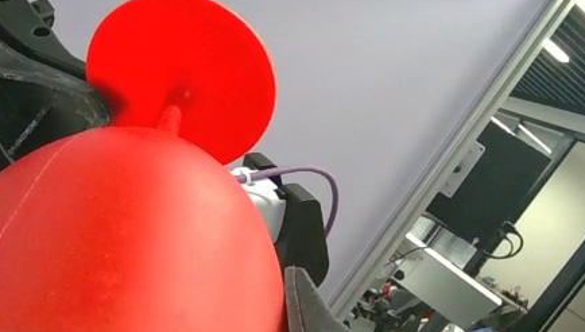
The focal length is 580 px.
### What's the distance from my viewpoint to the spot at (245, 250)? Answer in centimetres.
10.6 cm.

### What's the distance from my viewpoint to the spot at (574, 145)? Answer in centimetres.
549.6 cm.

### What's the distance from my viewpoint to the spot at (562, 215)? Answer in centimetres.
542.4 cm.

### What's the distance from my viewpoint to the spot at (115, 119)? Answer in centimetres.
22.8 cm.

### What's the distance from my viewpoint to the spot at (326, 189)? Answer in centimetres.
93.6 cm.

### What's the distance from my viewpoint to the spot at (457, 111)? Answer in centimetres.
96.0 cm.

